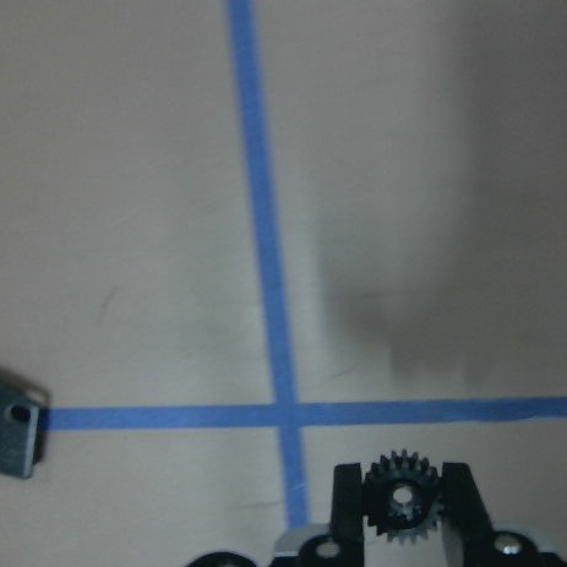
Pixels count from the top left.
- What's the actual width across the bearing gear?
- About 0.7 in.
